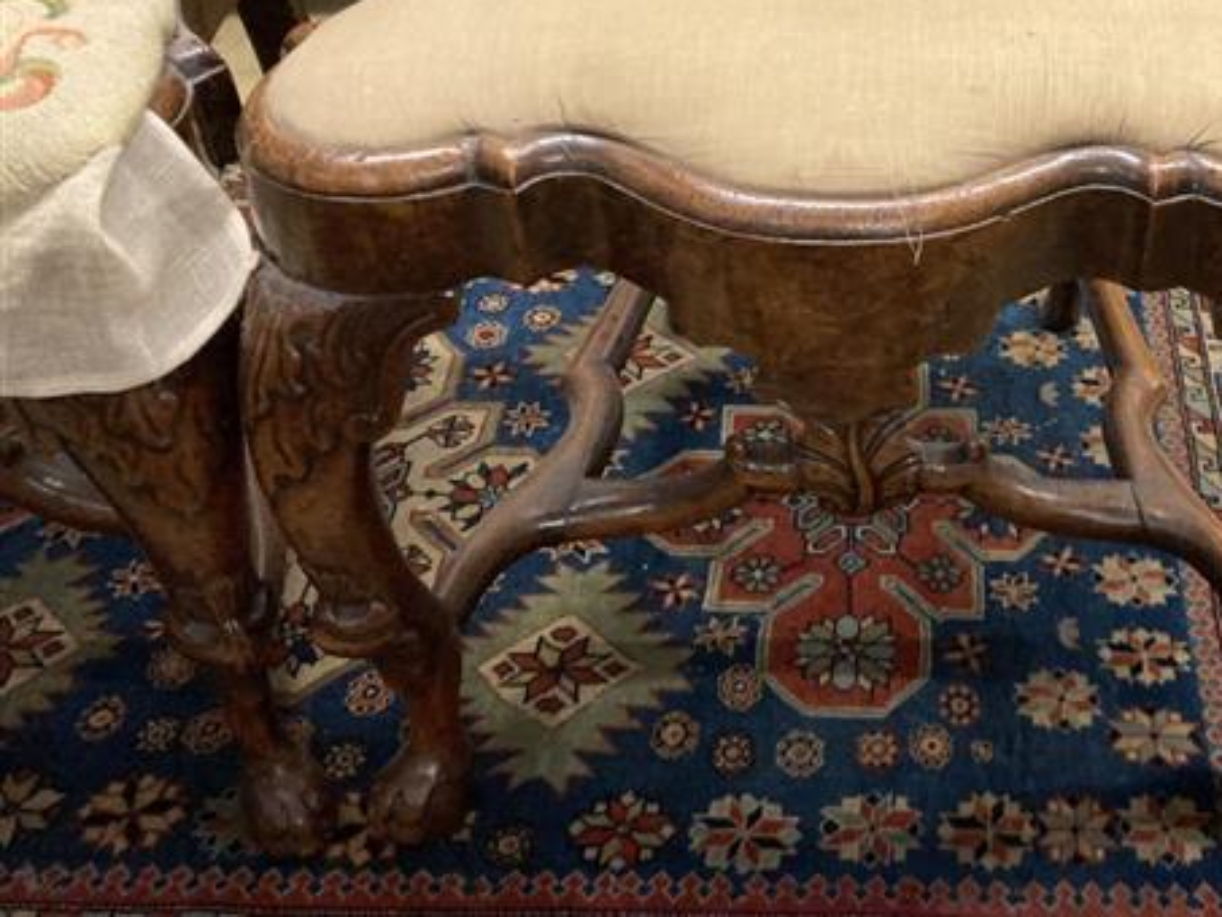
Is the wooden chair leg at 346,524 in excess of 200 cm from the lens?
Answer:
No.
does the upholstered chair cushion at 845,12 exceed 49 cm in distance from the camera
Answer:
Yes.
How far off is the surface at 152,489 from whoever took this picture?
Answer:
Approximately 114.2 cm.
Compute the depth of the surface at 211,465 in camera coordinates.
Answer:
It's 114.5 cm away.
